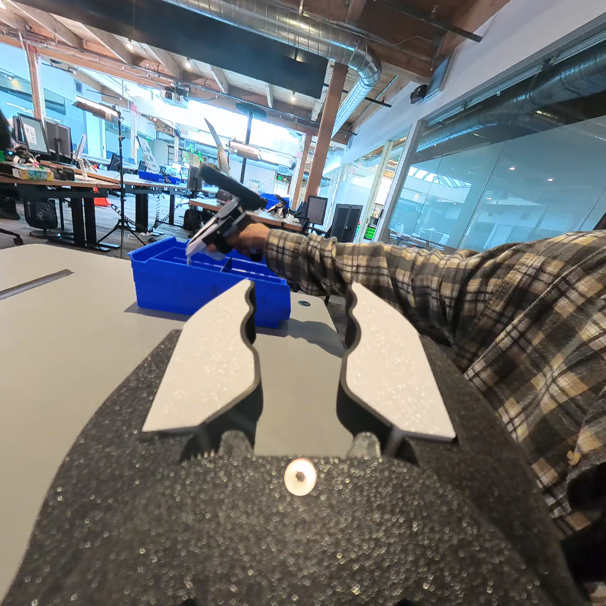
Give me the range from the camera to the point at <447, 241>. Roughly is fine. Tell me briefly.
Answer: 3.2 m or so.
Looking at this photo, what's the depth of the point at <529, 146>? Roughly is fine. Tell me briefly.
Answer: Close to 2.4 m.
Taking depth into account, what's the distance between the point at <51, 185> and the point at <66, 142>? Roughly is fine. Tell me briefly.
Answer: Estimated: 1.4 m.
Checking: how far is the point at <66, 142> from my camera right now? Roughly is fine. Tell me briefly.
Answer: Maybe 2.8 m.
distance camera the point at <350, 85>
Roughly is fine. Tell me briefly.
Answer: Approximately 4.0 m.
